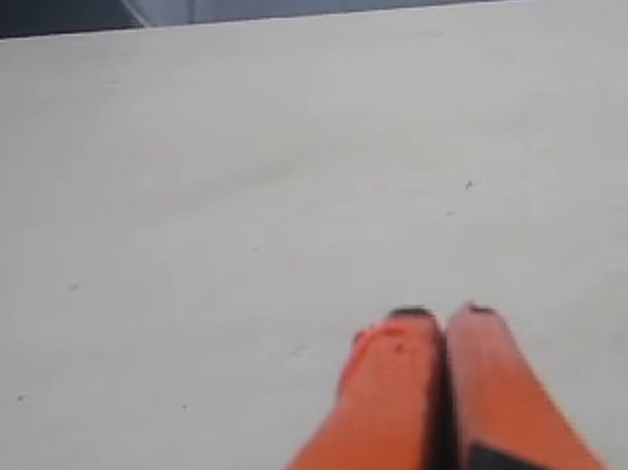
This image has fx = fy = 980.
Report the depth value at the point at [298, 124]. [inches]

Somewhere near 22.3 in.

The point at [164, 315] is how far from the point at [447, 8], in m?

roughly 0.340 m

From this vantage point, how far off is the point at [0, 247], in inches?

Estimated at 19.7 in.

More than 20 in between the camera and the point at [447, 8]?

yes

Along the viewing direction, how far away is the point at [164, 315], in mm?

445 mm from the camera.

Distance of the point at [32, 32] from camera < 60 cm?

no

